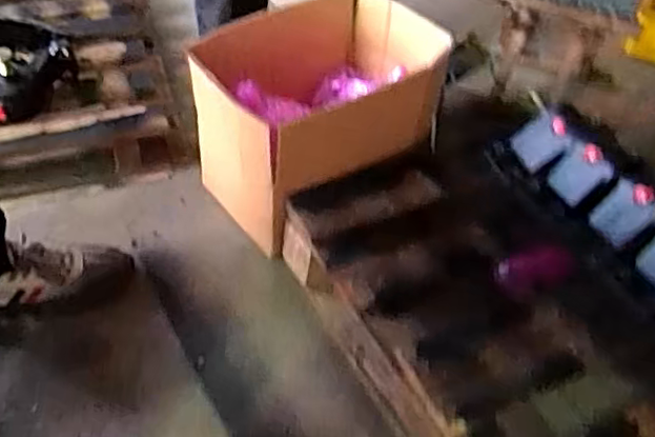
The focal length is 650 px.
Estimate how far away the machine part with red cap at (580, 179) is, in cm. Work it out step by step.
Endpoints: (554, 193), (602, 153)
Actual size ≈ 8.6 cm
Apparent size = √((602 - 554)² + (193 - 153)²) = 62 px
Distance = focal length × actual size / apparent size = 650 × 8.6 / 62 = 90.2 cm
